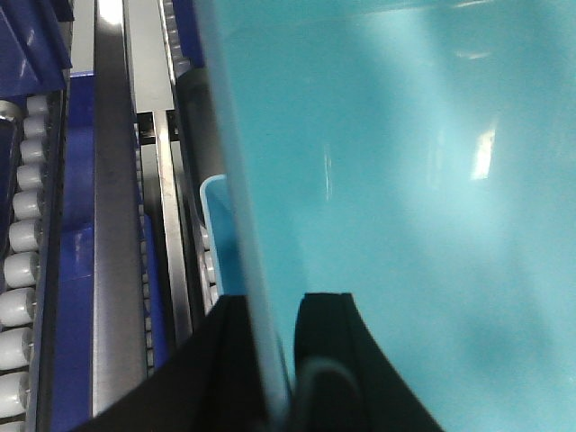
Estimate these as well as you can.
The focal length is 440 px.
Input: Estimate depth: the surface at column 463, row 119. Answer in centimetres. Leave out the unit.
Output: 20.7
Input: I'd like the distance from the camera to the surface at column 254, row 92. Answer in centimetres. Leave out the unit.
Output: 21.1
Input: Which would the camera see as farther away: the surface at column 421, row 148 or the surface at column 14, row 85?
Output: surface at column 14, row 85
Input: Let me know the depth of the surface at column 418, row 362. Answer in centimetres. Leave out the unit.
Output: 18.7
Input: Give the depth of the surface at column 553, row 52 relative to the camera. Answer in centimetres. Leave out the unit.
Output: 21.0
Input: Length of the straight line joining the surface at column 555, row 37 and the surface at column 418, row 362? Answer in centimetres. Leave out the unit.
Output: 16.3
